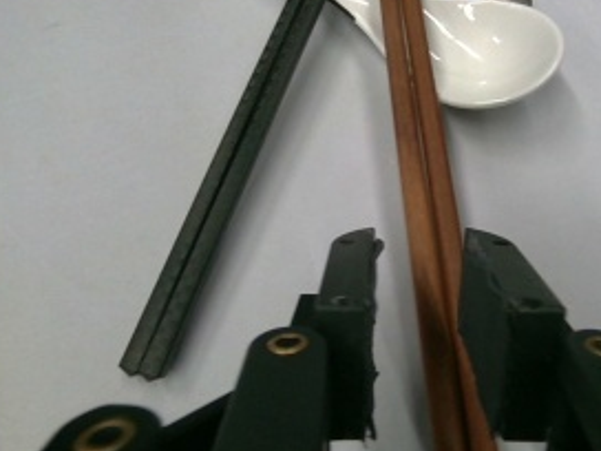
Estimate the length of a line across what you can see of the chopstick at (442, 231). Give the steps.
Physical size ~ 1.3 cm
Endpoints: (409, 237), (461, 228)
Size in pixels = sqrt((461 - 409)**2 + (237 - 228)**2) = 53 px
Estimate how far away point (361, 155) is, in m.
0.152
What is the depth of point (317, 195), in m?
0.147
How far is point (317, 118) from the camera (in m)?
0.158
